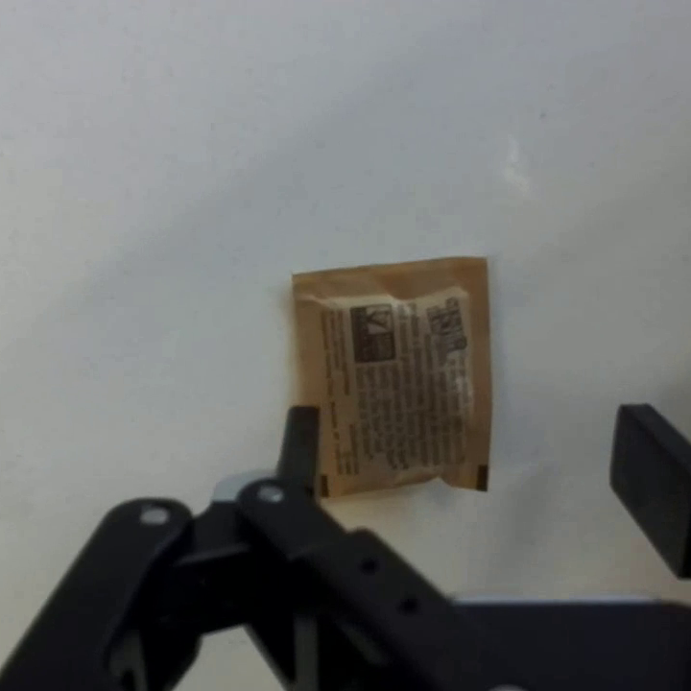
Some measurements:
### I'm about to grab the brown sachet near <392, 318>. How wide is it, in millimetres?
52 millimeters

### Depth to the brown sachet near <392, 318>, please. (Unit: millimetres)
184 millimeters

